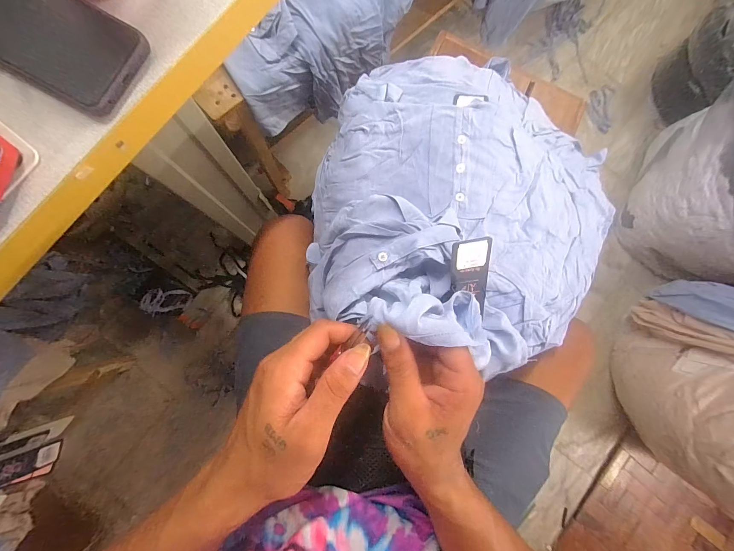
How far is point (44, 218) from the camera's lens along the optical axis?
26.2 centimetres

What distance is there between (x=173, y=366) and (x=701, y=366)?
1429 millimetres

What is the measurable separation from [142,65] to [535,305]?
1.565 feet

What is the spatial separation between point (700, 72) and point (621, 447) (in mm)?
1207

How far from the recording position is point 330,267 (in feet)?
1.326

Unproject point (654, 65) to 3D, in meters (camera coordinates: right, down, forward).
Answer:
(1.049, -0.764, 1.150)

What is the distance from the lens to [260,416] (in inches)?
8.19

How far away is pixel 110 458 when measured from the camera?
927 mm

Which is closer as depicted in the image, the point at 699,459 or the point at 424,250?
the point at 424,250

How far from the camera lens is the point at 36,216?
0.256 m

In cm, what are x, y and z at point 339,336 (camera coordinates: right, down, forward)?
(-2.1, 4.7, 24.2)

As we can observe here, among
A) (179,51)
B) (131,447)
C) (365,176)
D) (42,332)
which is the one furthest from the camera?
(131,447)

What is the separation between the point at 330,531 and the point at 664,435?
96.0 centimetres

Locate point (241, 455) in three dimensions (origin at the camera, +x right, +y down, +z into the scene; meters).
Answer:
(-0.085, 0.121, 0.212)

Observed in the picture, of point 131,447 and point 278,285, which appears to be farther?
point 131,447

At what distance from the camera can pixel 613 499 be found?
1.003 m

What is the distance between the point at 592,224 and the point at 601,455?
3.108 ft

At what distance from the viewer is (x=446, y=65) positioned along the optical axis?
456mm

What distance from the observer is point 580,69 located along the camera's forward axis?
1.138 meters

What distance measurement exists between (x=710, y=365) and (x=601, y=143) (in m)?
0.758

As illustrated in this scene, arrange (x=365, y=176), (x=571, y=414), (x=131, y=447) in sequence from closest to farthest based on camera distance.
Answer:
(x=365, y=176) → (x=131, y=447) → (x=571, y=414)

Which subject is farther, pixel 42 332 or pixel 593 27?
pixel 593 27

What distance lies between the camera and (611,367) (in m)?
1.032
